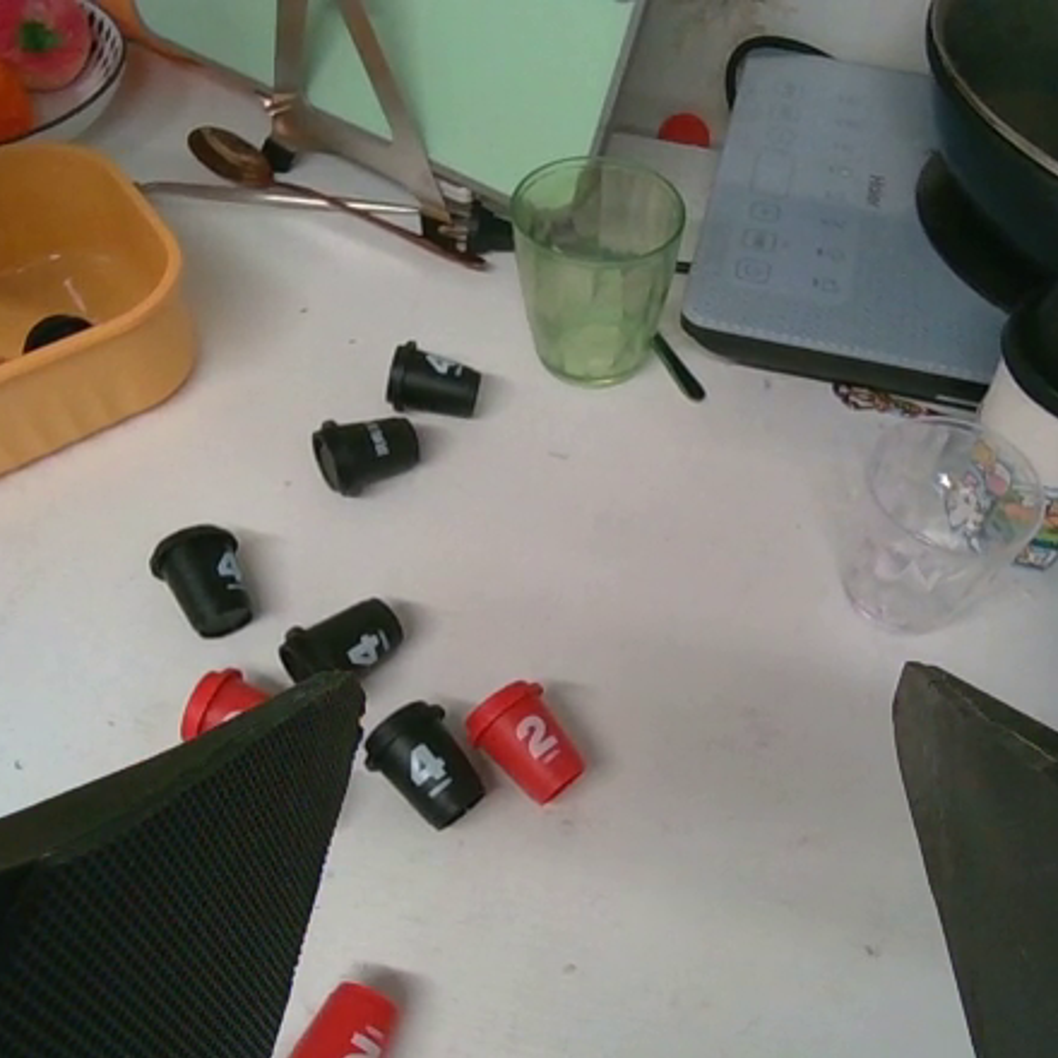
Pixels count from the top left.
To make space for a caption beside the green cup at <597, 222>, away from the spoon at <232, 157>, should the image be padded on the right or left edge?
right
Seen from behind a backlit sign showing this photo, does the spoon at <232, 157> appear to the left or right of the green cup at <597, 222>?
right
